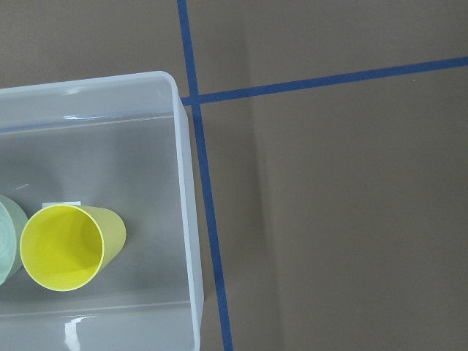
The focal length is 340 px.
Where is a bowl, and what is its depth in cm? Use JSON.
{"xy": [6, 235], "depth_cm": 38.5}
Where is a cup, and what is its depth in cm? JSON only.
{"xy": [62, 246], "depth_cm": 34.8}
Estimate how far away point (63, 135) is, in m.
0.382
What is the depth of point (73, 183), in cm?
38.1
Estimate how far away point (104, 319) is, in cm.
37.6
